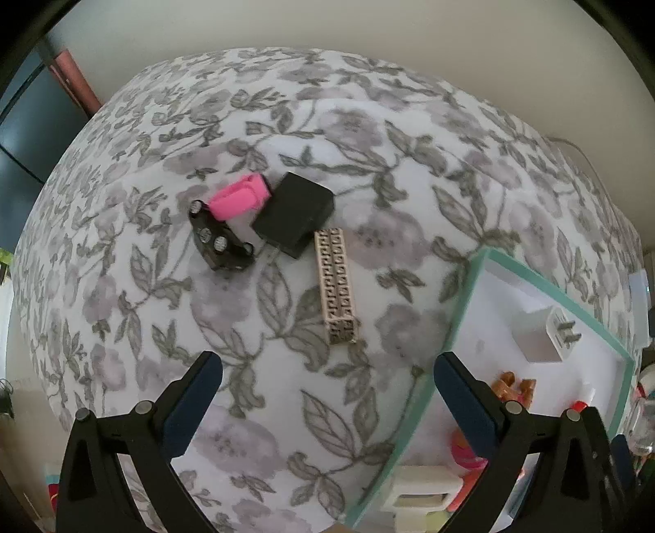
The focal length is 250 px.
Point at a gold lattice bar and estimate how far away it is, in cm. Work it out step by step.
Location: (337, 304)
Edge pixels: (326, 229), (343, 342)
Span in pixels = sqrt((343 - 326)^2 + (342 - 229)^2) = 114 px
Real span ≈ 7.8 cm
Distance = focal length * real span / span in pixels = 250 * 7.8 / 114 = 17.1 cm
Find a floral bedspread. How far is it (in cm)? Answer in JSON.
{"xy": [433, 174], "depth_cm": 20.1}
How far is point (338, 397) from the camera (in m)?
0.160
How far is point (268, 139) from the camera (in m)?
0.209
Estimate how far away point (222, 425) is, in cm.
15.7
